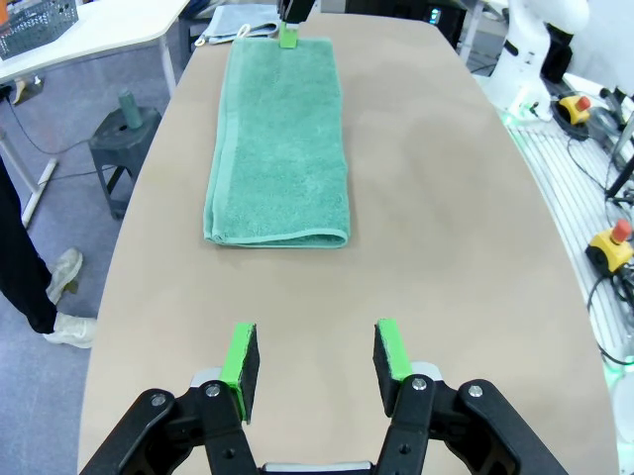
**How far does the camera sit from the towel located at x=279, y=139? Tell me briefly.**
The towel located at x=279, y=139 sits about 49.3 cm away.

**distance from camera to the surface at x=601, y=94? Tell me briefly.**
84.4 cm.

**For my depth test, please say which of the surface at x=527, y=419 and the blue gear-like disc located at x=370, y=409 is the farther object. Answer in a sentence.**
I can't tell, because I don't see any blue gear-like disc.

**Tell me the distance from the camera to the surface at x=580, y=408. Tell me briefly.**
Depth: 29.9 cm.

